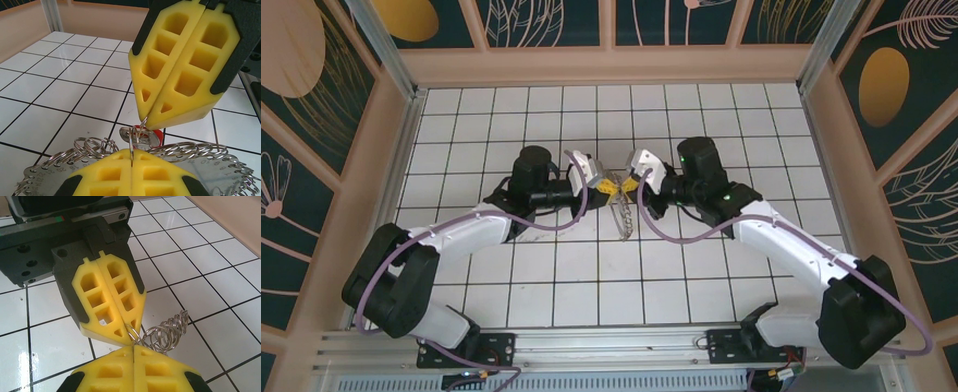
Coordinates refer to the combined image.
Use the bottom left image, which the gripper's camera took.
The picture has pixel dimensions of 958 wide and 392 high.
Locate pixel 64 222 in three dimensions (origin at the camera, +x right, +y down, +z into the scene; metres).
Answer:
(-0.040, -0.045, 0.098)

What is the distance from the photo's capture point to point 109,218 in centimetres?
12.2

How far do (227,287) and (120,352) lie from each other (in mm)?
388

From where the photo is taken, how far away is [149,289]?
1.201 ft

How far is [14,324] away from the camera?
0.30 meters

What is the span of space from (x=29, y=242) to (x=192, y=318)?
0.31m

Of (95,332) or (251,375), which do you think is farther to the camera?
(251,375)

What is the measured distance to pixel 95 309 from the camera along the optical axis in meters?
0.10

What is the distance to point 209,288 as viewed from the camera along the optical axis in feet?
1.24

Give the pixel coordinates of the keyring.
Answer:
[167, 333]

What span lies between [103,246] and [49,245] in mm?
33

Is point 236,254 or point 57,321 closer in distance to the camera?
point 57,321

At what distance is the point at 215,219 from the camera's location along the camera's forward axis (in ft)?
1.87

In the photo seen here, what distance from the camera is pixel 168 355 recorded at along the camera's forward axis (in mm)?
285

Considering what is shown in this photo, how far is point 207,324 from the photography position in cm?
32.4

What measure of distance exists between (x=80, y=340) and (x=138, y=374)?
0.825 ft

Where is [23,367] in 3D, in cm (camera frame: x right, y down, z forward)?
(-17.4, 11.6, 25.9)

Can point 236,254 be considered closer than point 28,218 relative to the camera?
No
